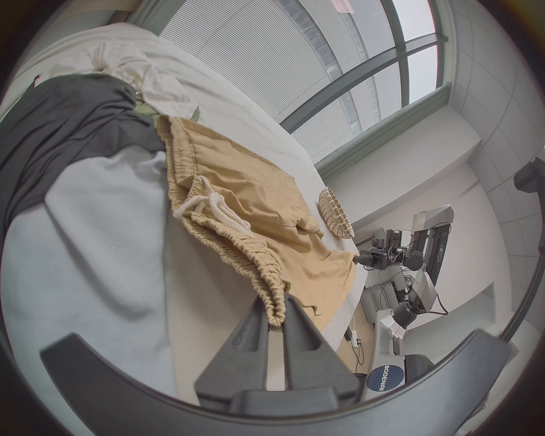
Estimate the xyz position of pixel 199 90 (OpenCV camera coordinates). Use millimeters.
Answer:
(-228, -409, 345)

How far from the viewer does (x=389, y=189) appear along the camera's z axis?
163.4 centimetres

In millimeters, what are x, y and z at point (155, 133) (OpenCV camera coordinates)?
(-162, -119, 153)

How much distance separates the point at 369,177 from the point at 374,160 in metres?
0.270

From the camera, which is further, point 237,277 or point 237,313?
point 237,277

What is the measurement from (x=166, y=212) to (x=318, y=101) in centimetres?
159.3

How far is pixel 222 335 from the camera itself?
0.131 metres

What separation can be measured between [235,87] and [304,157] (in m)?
0.749

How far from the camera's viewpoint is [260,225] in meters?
0.233

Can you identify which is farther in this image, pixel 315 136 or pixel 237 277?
pixel 315 136

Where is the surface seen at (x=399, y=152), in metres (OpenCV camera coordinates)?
(1.781, -0.916, 1.535)

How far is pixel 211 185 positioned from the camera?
0.176 meters

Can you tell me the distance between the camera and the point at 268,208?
22.8 cm

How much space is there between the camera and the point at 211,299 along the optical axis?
146 millimetres

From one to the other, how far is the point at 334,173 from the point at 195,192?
2.176m

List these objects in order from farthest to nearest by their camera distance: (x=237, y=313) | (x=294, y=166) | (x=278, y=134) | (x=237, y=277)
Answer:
(x=278, y=134)
(x=294, y=166)
(x=237, y=277)
(x=237, y=313)

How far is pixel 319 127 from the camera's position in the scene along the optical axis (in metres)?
1.386

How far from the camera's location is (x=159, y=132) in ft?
0.533

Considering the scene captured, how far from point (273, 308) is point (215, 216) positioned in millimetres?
85

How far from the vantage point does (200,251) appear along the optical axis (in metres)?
0.165

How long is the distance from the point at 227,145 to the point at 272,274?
0.278 meters

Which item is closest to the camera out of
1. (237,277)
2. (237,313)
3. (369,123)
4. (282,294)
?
(282,294)
